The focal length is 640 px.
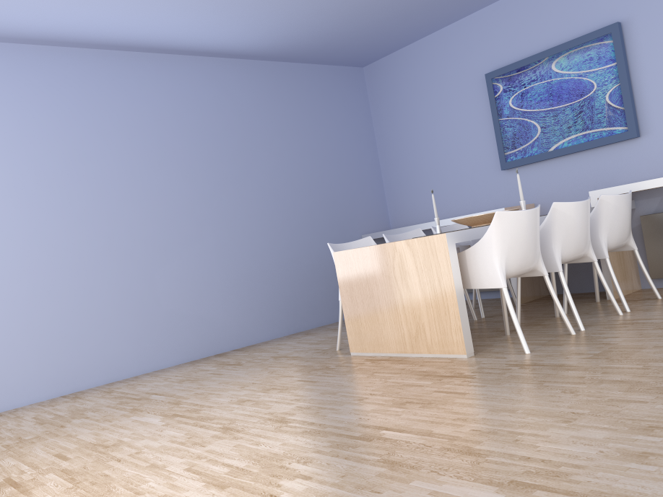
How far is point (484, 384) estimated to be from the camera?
2957 mm

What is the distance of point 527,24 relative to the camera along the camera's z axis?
5638 mm

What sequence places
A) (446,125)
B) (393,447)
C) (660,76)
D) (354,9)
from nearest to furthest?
(393,447) → (660,76) → (354,9) → (446,125)

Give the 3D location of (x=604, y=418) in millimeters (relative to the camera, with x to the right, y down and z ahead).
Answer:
(941, 586, 2215)

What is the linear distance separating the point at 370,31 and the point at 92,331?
12.0ft

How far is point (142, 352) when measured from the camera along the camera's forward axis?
17.1 ft

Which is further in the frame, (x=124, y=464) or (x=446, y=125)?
(x=446, y=125)

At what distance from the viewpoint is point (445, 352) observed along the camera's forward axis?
12.3 feet

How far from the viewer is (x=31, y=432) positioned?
363cm

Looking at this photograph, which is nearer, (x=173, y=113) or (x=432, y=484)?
(x=432, y=484)

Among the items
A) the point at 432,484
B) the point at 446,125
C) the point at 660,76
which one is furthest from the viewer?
the point at 446,125

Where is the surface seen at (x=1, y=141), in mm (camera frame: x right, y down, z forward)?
(-2438, -790, 4716)

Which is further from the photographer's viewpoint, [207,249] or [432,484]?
[207,249]

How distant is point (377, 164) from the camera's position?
7.18m

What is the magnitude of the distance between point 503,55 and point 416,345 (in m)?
3.22

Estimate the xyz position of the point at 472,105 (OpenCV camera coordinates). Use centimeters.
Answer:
(135, -137, 618)

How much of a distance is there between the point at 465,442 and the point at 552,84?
4.10 metres

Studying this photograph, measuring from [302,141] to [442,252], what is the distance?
3.22 metres

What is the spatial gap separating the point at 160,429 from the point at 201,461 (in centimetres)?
74

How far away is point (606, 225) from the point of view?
171 inches

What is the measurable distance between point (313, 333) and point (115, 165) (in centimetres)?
228

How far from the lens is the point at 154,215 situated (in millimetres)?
5419

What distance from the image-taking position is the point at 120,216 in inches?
206
